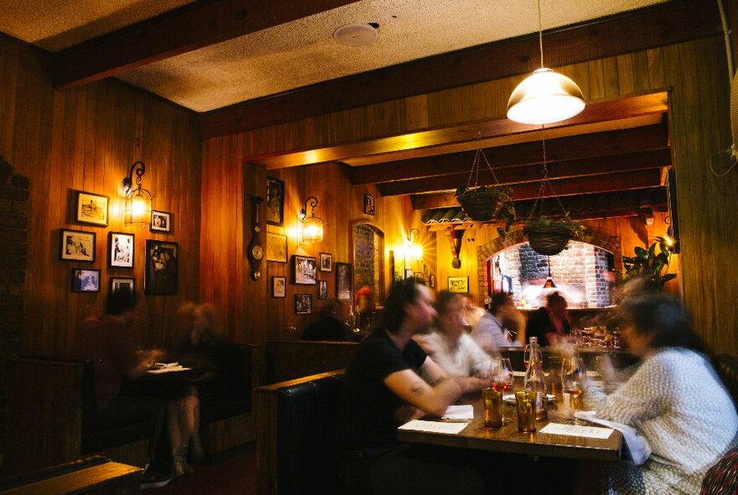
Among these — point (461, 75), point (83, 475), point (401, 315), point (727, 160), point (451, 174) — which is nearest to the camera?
point (83, 475)

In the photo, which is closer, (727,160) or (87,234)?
(727,160)

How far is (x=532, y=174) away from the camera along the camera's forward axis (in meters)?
7.92

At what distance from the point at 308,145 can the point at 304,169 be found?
73.7 inches

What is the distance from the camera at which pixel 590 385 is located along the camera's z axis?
297 centimetres

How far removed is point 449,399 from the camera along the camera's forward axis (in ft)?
7.84

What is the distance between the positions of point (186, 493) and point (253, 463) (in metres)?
0.85

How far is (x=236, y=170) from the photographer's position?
5.63 meters

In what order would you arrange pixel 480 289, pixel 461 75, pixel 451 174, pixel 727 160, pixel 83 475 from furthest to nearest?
pixel 480 289 → pixel 451 174 → pixel 461 75 → pixel 727 160 → pixel 83 475

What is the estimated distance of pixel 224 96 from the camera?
5430 millimetres

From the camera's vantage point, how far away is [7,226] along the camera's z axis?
401cm

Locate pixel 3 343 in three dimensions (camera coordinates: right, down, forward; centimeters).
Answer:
(-265, 70, 391)

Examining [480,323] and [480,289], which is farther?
[480,289]

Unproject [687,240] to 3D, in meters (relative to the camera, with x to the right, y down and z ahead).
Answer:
(2.18, -0.05, 3.71)

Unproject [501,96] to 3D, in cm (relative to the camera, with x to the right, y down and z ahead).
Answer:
(107, -121, 436)

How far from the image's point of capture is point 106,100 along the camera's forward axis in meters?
4.93

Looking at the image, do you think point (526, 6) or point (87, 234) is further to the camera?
point (87, 234)

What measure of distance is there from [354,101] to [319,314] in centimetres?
306

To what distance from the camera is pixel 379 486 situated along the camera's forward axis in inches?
88.9

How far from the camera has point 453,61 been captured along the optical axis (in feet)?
15.0

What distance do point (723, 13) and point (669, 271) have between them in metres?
8.28

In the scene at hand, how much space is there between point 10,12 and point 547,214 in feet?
27.2

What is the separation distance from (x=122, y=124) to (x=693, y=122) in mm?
4743
